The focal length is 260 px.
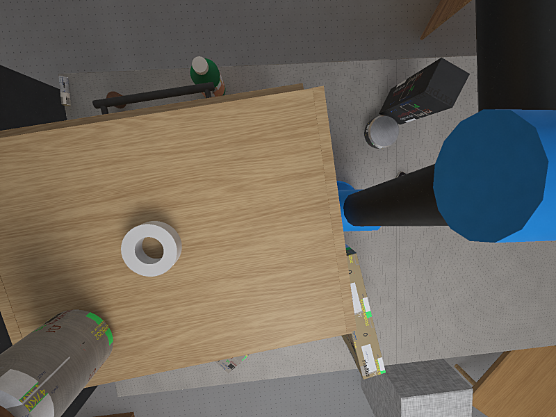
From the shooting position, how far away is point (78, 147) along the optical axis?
0.291 m

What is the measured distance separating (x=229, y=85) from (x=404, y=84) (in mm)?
433

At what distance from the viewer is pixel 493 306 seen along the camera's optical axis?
82.1 centimetres

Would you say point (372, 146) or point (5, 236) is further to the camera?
point (372, 146)

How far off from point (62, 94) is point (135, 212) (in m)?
0.558

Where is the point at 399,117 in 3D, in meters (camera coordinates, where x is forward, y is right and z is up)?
(0.670, 0.315, 0.236)

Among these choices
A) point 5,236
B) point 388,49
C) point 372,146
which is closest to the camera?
point 5,236

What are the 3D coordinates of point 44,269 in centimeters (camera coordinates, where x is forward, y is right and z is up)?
(30.7, -27.8, -7.2)

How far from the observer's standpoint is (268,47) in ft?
4.288

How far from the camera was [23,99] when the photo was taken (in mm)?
648

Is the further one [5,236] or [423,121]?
[423,121]

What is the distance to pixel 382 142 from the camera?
2.249 ft

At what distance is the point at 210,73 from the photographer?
54.1 centimetres

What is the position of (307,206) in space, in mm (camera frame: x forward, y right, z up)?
(319, 36, 2)

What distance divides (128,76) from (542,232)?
2.650 feet

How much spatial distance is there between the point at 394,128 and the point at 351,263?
1.248ft

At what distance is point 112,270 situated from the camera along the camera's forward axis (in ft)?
1.028

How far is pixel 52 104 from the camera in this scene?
2.428 ft

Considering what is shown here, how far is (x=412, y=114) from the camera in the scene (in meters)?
0.625

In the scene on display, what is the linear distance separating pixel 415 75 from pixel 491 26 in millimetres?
443

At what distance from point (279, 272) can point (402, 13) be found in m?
1.606

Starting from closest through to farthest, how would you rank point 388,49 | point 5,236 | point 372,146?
point 5,236
point 372,146
point 388,49
